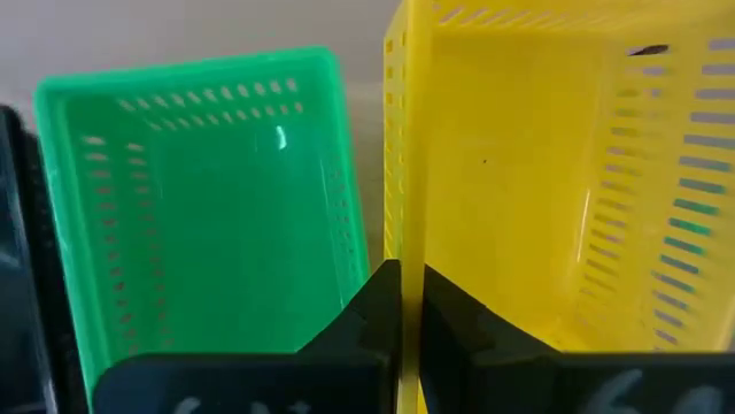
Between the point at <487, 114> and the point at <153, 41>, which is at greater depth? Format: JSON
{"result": "point at <153, 41>"}
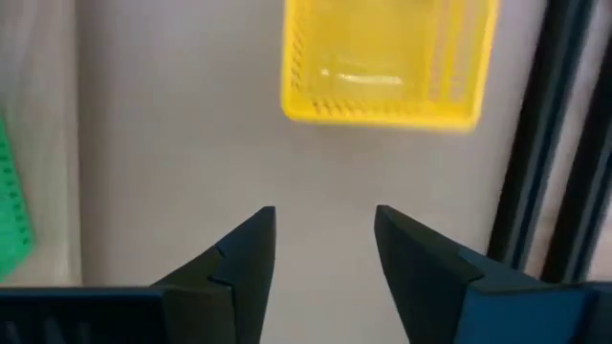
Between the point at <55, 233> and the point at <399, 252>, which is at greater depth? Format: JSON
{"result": "point at <55, 233>"}
